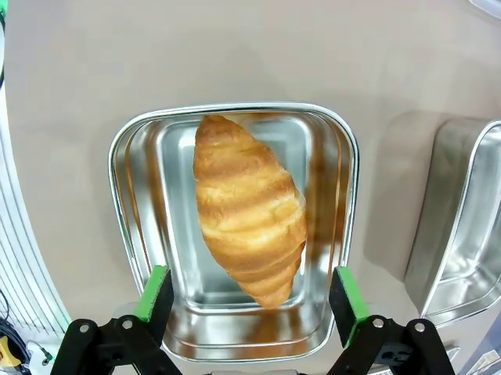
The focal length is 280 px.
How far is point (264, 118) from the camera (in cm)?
17.6
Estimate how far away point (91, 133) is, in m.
0.18
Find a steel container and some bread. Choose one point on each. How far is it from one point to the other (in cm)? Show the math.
Steel container: pixel (126, 180), depth ≈ 14.7 cm
Bread: pixel (249, 212), depth ≈ 15.4 cm
Offset in the image plane ≈ 7.0 cm
Depth offset = 15.4 - 14.7 = 0.7 cm
Straight-line distance = √(offset in the image plane² + depth offset²) = √(7.0² + 0.7²) = 7.0 cm
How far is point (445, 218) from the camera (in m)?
0.17
